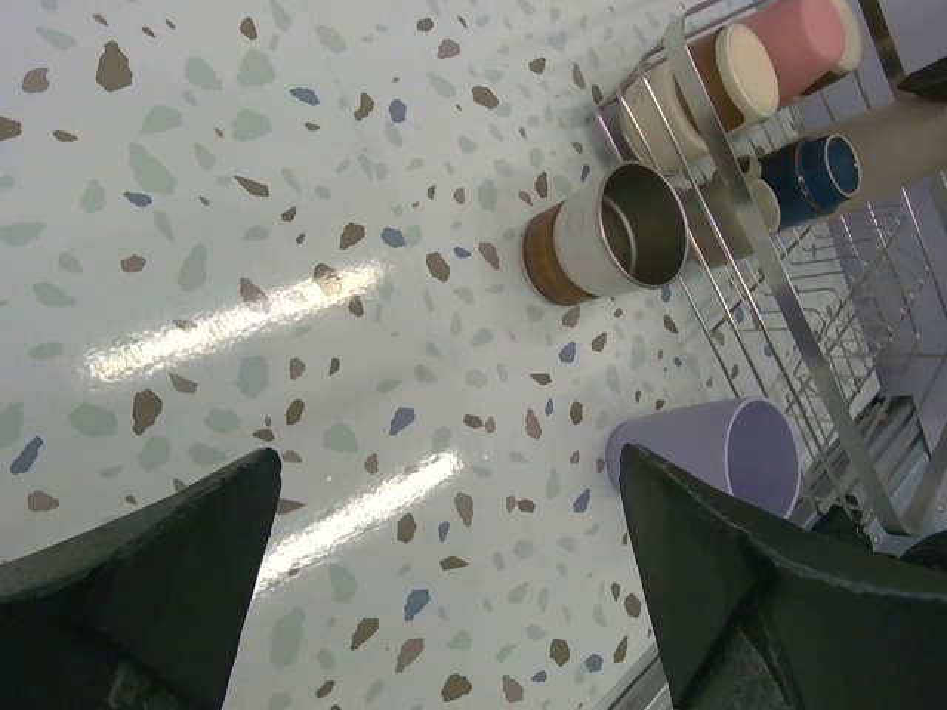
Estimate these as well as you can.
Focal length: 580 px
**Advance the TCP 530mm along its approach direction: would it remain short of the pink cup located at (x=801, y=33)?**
no

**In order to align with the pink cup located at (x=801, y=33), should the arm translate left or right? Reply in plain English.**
With respect to the fingers, the pink cup located at (x=801, y=33) is located on the right.

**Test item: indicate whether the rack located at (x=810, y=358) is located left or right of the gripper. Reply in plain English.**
Relative to the end effector, the rack located at (x=810, y=358) falls on the right.

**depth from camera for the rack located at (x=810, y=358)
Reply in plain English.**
The rack located at (x=810, y=358) has a depth from the camera of 385mm.

